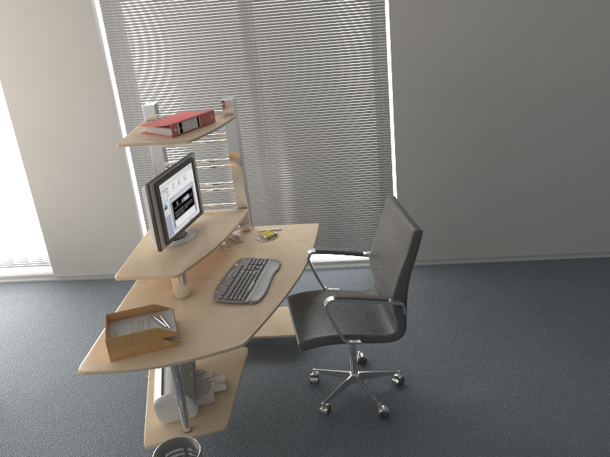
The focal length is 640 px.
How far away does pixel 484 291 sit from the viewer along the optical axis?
4.50 meters

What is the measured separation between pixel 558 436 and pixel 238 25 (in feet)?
10.5

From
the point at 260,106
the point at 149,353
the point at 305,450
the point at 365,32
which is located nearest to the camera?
the point at 149,353

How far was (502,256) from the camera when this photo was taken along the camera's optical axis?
16.0 ft

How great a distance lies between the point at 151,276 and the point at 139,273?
3.2 inches

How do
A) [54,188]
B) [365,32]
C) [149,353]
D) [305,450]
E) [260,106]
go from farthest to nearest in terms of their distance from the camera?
[54,188], [260,106], [365,32], [305,450], [149,353]

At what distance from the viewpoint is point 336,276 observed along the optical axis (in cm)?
489

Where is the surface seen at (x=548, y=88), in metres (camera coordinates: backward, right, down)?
(-4.33, 1.65, -0.95)

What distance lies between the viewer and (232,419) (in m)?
3.53

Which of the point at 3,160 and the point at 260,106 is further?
the point at 3,160

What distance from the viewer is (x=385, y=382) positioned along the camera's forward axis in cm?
369

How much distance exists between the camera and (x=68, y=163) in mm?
4854

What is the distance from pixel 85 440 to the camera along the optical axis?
3489 mm

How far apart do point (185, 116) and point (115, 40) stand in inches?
54.3

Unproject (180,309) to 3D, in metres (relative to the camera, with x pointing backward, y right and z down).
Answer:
(-3.21, -0.62, 0.40)

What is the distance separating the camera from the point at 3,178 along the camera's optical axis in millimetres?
5016

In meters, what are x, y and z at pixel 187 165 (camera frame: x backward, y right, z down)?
(-3.57, -0.65, -0.35)

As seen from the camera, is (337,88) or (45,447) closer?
(45,447)

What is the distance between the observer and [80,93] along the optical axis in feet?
15.1

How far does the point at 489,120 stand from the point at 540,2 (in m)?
0.82

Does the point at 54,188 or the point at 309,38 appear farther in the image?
the point at 54,188

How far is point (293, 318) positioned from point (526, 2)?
254 centimetres

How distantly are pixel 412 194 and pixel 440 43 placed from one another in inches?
43.0
